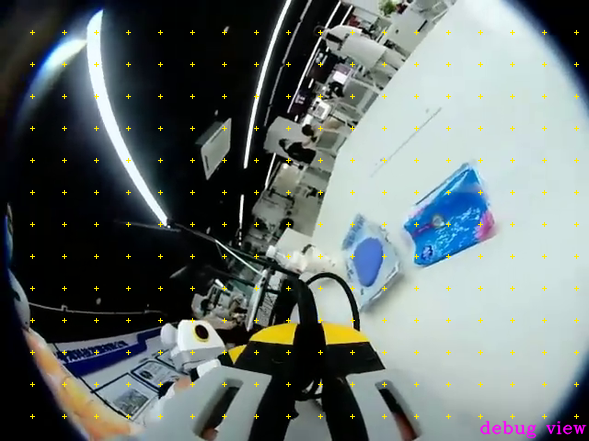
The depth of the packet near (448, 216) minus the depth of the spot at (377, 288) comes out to -0.09 m.
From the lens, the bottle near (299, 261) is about 0.52 m away.
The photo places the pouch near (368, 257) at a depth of 0.35 m.
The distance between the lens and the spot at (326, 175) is 4.21 m.
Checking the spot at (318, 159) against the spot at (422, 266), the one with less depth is the spot at (422, 266).
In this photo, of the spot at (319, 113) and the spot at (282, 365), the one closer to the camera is the spot at (282, 365).
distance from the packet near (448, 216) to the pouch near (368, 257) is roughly 0.18 m
